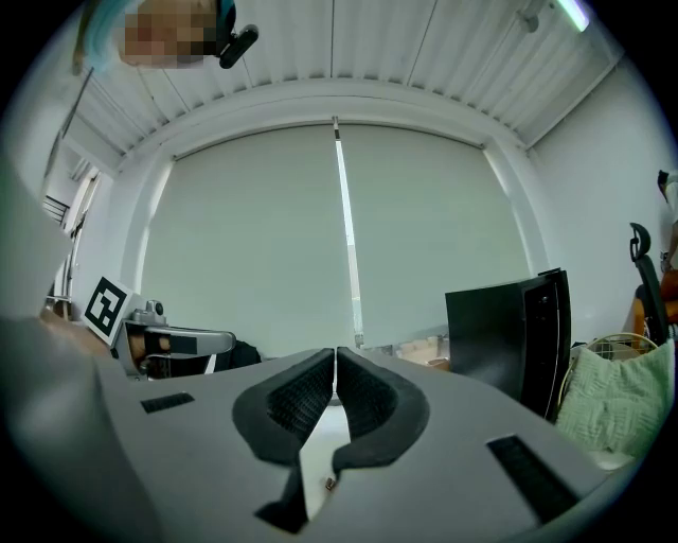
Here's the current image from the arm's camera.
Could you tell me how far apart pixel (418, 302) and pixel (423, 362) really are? Roughly 26in.
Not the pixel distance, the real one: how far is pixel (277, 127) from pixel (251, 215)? Roughly 36in.
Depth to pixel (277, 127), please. Roughly 44in.
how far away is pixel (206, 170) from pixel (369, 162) Roughly 55in.
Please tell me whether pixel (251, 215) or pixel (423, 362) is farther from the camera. Pixel (423, 362).
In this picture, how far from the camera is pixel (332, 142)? Roughly 43in.
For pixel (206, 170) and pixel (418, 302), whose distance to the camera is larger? Pixel (206, 170).
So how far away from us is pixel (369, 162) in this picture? Roughly 42in.
